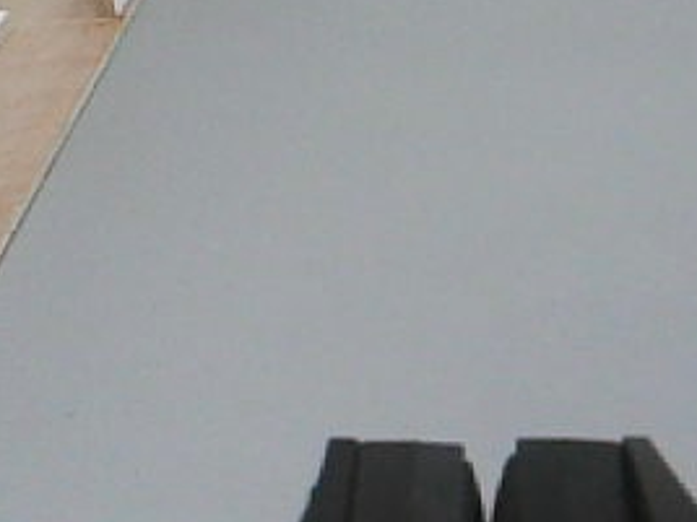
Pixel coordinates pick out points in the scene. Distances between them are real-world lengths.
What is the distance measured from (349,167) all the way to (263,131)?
160 mm

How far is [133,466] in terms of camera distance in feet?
4.467

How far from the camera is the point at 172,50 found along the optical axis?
2.043m

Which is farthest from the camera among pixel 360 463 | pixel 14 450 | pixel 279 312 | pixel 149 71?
pixel 149 71

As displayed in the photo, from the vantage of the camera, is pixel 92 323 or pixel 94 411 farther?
pixel 92 323

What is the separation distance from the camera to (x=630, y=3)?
204.8 cm

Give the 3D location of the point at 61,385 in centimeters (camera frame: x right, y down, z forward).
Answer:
(-31.2, 13.6, 147.0)

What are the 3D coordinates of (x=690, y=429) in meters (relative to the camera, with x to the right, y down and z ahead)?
(0.355, 0.177, 1.320)

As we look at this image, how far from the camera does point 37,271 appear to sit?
163.5 cm

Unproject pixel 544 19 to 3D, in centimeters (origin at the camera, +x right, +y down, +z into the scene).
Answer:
(31.5, -39.0, 203.2)

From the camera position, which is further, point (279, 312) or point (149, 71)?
point (149, 71)

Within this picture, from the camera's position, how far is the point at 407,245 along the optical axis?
1.606m

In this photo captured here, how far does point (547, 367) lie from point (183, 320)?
43.0cm

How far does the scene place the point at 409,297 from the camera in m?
1.530

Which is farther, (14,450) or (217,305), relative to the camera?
(217,305)

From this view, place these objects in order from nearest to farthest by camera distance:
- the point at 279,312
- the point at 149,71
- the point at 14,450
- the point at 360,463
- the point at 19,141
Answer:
1. the point at 360,463
2. the point at 14,450
3. the point at 279,312
4. the point at 19,141
5. the point at 149,71

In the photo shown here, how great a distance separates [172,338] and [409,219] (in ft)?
1.113

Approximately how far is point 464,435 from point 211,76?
0.851 metres

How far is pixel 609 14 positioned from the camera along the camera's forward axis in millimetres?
2023

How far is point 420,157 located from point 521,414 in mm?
508

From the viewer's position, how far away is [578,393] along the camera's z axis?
1.376 m

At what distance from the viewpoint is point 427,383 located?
1.411m

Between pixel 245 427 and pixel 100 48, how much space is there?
88.1cm
